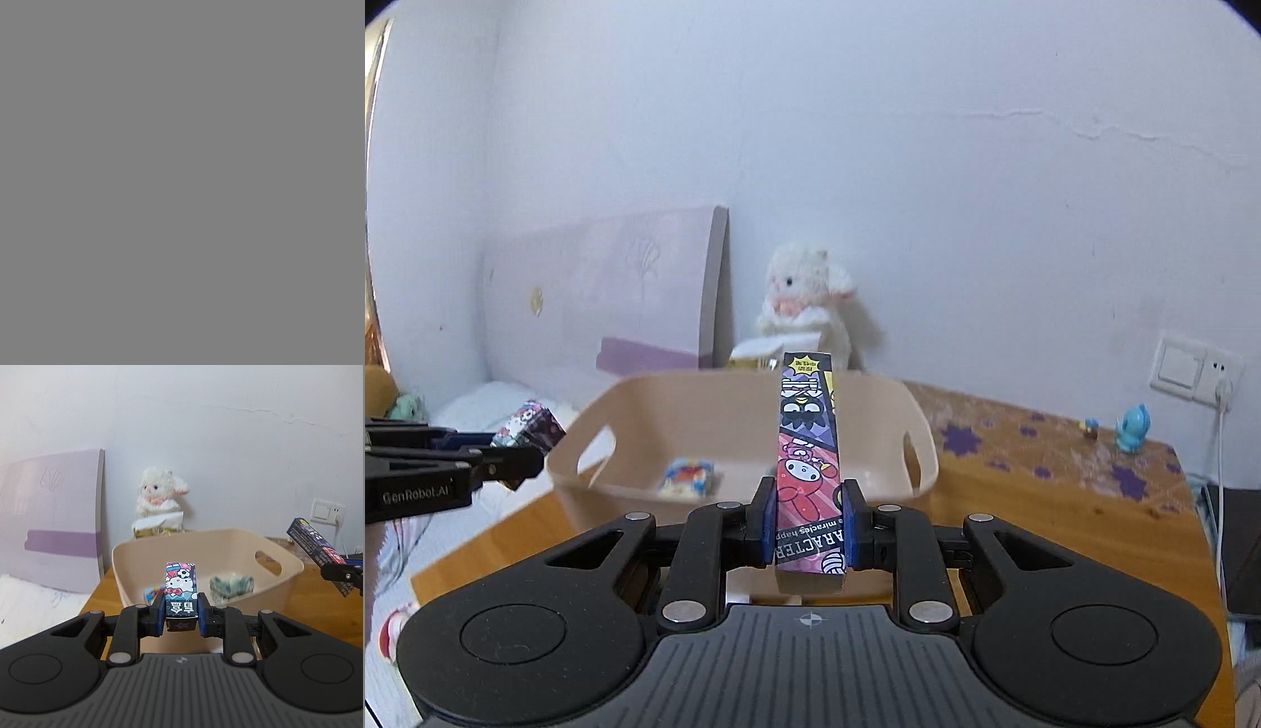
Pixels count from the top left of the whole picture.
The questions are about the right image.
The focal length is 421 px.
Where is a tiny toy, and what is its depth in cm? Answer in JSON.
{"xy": [1090, 429], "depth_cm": 52.2}
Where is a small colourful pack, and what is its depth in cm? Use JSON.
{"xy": [690, 477], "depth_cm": 42.0}
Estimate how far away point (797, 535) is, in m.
0.119
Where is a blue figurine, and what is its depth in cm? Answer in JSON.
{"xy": [1133, 429], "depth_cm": 47.3}
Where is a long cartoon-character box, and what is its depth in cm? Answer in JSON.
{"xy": [809, 432], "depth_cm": 15.0}
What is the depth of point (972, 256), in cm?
58.3
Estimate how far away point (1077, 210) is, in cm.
47.1
